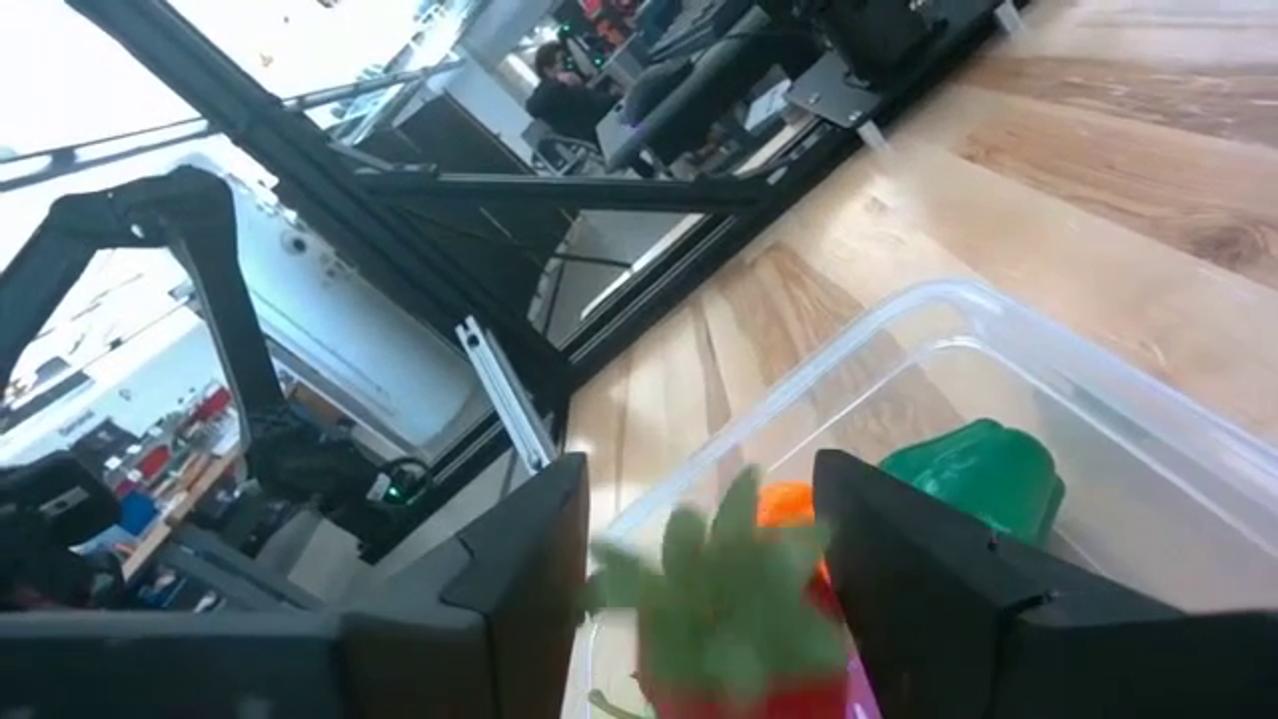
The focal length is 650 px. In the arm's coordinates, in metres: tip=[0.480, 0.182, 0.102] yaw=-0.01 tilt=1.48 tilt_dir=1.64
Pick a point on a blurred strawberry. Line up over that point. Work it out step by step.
Blurred strawberry: pixel (709, 598)
Spot straight below the gripper: below the image
Error right in the image ≈ -0.007 m
Error up in the image ≈ -0.016 m (measured parallel to the ground, though from here the point appears above the landing spot)
Image right, in the arm's axes = (cos(yaw), sin(yaw)) = (cos(-0.01), sin(-0.01)) = (1.000, -0.010)
Image up, in the arm's axes = (-sin(yaw), cos(yaw)) = (0.010, 1.000)
Move = error right × image right + error up × image up = -0.007 × (1.000, -0.010) + (-0.016) × (0.010, 1.000) = (-0.007, -0.016) m
Target = tip + move = (0.480, 0.182) + (-0.007, -0.016) = (0.473, 0.166) m
Length of the move = √((-0.007)² + (-0.016)²) = 0.017 m
Already lined up (within 0.02 m)? 0.017 < 0.02, so yes
